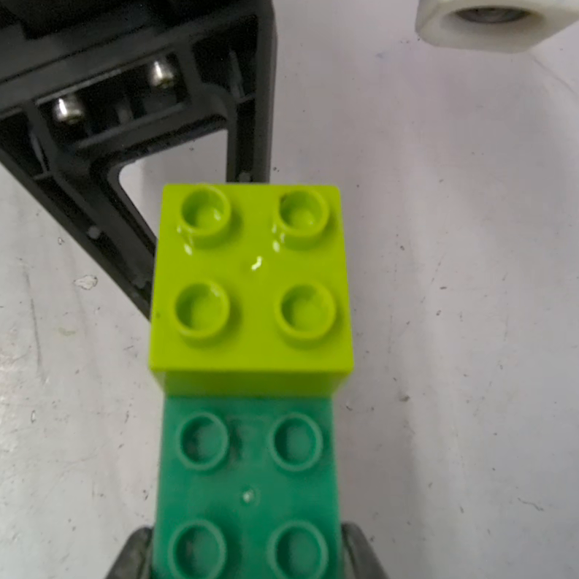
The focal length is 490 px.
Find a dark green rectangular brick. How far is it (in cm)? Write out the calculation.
Pixel: (250, 486)
Edge pixels: (157, 506), (337, 508)
Size in pixels = √((337 - 157)² + (508 - 506)²) = 180 px
True size ≈ 2.8 cm
Distance from the camera = focal length × true size / size in pixels = 490 × 2.8 / 180 = 7.6 cm
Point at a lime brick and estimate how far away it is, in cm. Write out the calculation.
Pixel: (250, 309)
Edge pixels: (251, 184), (251, 396)
Size in pixels = 396 - 184 = 212 px
True size ≈ 3.3 cm
Distance from the camera = focal length × true size / size in pixels = 490 × 3.3 / 212 = 7.6 cm
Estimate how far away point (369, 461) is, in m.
0.163
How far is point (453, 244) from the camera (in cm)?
20.1
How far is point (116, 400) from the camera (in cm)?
16.3
